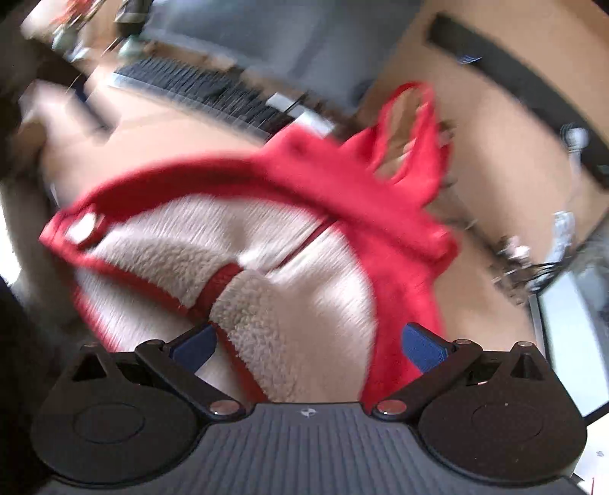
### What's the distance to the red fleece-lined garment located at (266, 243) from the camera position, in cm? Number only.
27.1

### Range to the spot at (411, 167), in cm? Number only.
40.9

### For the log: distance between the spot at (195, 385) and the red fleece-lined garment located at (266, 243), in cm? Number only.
21.1

